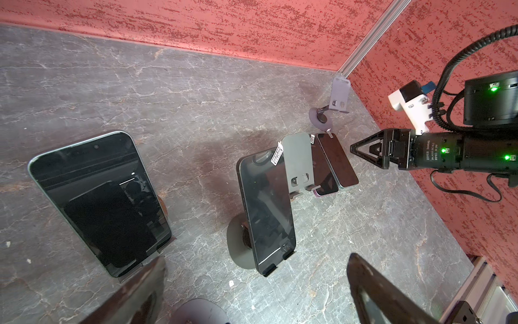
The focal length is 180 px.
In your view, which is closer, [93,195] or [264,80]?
[93,195]

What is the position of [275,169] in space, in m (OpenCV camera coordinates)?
(0.024, 0.011, 0.237)

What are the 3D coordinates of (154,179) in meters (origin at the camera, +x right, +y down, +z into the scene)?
(-0.164, 0.028, 0.291)

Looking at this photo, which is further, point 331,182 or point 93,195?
point 331,182

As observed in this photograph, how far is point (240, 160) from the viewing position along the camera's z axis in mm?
209

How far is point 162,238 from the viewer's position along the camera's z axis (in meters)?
0.232

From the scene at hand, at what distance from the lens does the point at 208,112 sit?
39.7cm

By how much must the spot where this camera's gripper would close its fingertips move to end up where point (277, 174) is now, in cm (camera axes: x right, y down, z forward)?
(2.7, -3.4, 14.6)

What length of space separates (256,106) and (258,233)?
1.047 ft

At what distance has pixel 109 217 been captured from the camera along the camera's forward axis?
7.13 inches

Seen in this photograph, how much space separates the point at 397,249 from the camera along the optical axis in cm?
41.8

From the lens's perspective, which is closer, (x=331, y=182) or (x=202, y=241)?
(x=202, y=241)

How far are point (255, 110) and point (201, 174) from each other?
212 millimetres

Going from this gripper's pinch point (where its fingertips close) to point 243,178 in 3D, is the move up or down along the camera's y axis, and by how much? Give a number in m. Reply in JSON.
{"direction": "up", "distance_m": 0.032}

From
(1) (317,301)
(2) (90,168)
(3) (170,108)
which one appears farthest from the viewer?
(3) (170,108)

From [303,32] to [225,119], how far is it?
399 mm

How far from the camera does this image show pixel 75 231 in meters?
0.164

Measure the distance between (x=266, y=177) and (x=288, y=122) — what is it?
28.9 cm

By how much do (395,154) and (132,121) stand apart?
1.514 feet

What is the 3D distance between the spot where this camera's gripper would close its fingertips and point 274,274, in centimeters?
23.4

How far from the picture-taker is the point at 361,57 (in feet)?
2.400

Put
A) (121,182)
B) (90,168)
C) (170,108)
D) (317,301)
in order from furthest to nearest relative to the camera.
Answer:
(170,108) > (317,301) > (121,182) > (90,168)

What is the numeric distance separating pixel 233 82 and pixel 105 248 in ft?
1.336

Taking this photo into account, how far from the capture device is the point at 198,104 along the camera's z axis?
0.397 meters

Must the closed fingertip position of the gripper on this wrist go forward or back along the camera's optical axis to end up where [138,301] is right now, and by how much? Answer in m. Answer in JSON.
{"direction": "back", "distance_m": 0.022}

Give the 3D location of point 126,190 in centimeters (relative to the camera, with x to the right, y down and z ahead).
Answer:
(-13.4, 2.9, 18.6)

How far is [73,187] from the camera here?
0.155 metres
